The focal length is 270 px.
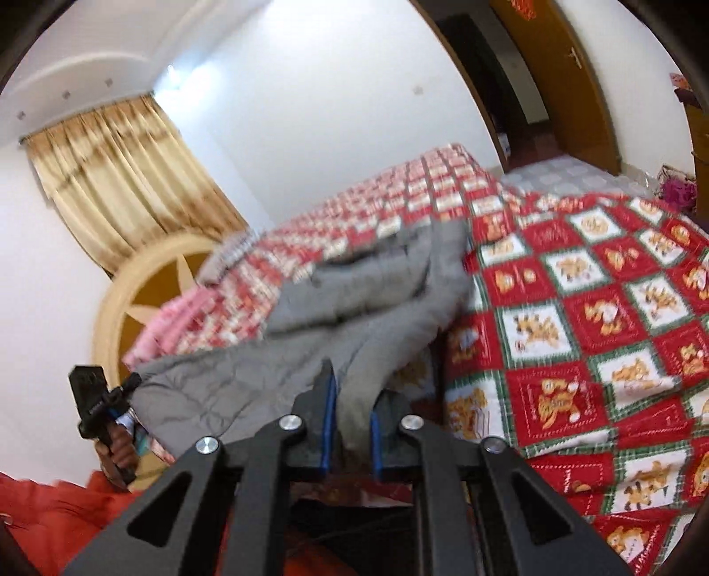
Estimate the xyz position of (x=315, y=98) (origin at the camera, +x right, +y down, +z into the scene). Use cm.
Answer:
(-27.3, -177.9, 186.9)

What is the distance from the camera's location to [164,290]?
1.54 m

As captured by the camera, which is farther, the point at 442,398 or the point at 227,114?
the point at 227,114

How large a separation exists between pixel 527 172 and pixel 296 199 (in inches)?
87.83

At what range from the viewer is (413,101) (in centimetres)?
173.9

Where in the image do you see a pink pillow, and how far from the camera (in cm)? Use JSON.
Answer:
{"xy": [177, 319], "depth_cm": 112.5}

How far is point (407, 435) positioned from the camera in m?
0.07

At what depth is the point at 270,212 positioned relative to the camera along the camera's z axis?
2.71m

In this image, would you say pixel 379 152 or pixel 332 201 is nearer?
pixel 332 201

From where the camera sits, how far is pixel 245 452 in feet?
0.22

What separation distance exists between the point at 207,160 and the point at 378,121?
1.63 metres

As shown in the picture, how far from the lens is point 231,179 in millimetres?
2375

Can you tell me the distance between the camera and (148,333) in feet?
3.52

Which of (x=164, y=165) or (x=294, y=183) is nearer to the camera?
(x=164, y=165)

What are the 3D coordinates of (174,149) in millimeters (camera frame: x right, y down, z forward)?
(-1499, -1332, 1738)

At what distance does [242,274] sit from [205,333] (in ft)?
1.53

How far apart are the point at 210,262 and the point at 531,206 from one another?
5.848 feet

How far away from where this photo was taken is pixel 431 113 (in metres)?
1.77
